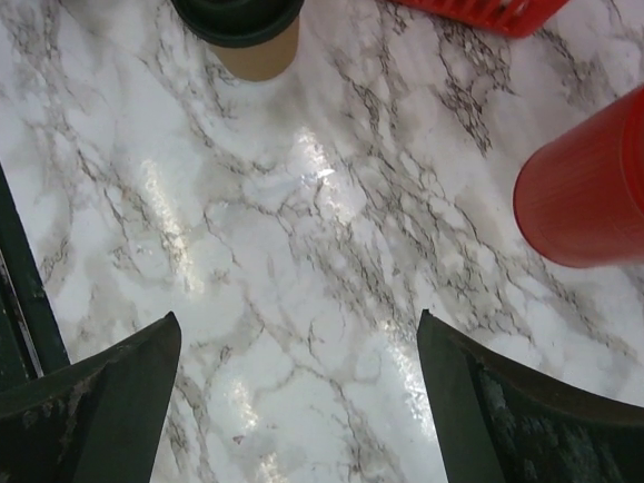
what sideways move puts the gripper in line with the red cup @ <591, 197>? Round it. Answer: Right 17 cm
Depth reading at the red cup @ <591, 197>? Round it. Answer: 25 cm
